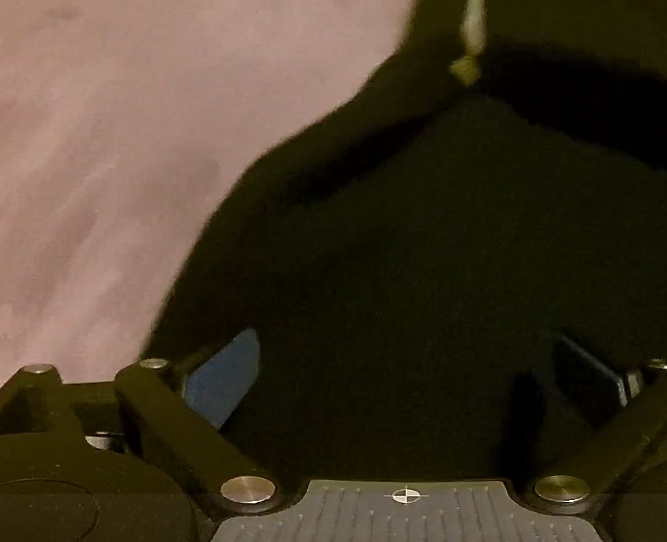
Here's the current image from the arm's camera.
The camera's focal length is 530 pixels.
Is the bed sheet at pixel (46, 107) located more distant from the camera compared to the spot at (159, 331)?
yes
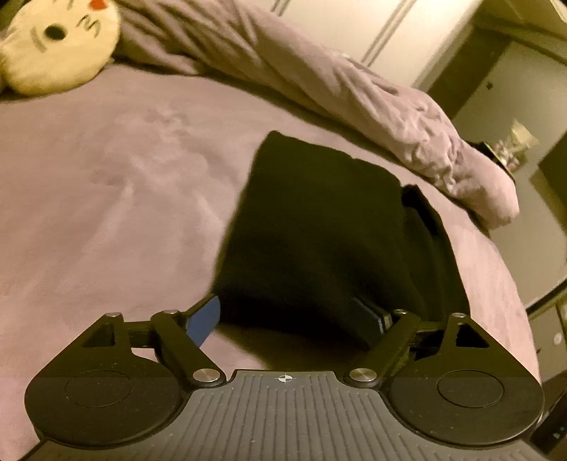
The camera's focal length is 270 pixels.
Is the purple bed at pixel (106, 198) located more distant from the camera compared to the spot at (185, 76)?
no
